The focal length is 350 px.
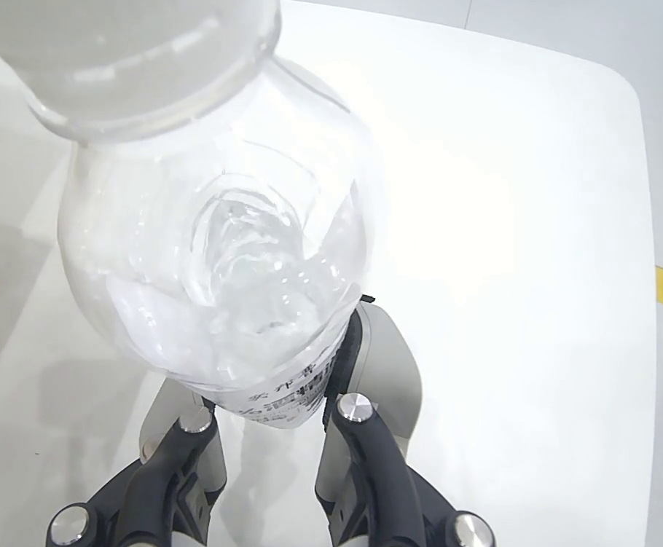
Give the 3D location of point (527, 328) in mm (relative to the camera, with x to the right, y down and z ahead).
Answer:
(111, 35, 217)

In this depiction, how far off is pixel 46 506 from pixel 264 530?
0.374 ft

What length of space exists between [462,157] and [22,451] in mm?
317

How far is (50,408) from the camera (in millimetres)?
163

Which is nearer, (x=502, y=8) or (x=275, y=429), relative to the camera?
(x=275, y=429)

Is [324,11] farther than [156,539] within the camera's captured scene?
Yes

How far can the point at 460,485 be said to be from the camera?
18.0 centimetres

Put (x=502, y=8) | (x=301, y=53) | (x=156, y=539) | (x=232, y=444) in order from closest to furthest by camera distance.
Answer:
(x=156, y=539), (x=232, y=444), (x=301, y=53), (x=502, y=8)

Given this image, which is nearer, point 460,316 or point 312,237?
point 312,237

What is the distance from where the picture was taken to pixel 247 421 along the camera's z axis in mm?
175

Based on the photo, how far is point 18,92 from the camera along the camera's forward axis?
9.38 inches

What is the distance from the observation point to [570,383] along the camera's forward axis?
20.9 cm

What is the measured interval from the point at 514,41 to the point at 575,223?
15.3 centimetres

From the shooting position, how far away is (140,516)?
0.180ft

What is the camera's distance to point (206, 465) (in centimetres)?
7.6

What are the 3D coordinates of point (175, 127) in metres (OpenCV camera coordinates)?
(-0.025, -0.023, 0.055)

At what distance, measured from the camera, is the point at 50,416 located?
0.529 feet

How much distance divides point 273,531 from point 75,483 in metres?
0.106

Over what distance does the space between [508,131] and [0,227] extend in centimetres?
34.6

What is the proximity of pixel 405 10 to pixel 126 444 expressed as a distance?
147.2 centimetres

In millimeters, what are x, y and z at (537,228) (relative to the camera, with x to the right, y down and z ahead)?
(127, -25, 242)

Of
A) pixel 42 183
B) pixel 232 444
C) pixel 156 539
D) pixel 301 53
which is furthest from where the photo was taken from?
pixel 301 53

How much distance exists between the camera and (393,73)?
10.76 inches
